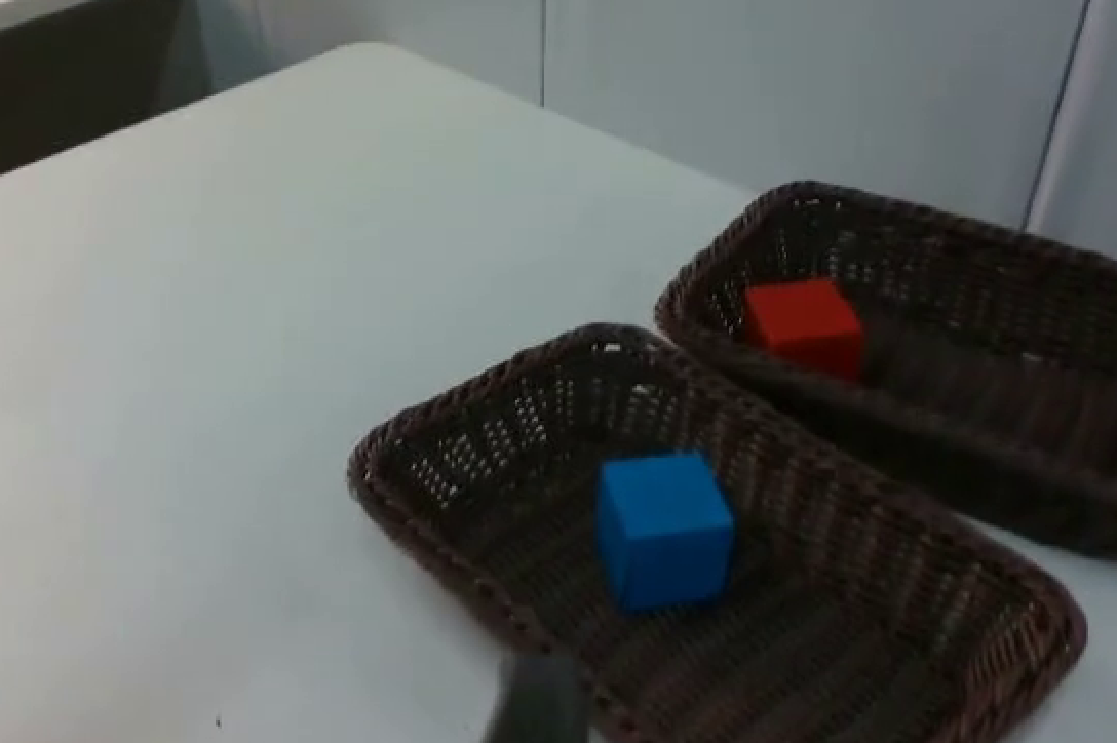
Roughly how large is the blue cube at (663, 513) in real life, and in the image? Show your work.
Physical size ≈ 6.9 cm
Edges: (657, 456), (673, 607)
Apparent size = √((673 − 657)² + (607 − 456)²) = 152 px
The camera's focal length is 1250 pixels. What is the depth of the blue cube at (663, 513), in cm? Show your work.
Distance = focal length × physical size / apparent size = 1250 × 6.9 / 152 = 56.7 cm
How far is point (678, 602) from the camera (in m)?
0.577
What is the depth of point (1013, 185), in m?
0.759
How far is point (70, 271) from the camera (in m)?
0.846
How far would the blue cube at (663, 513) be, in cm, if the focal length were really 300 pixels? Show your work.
Distance = focal length × physical size / apparent size = 300 × 6.9 / 152 = 13.6 cm
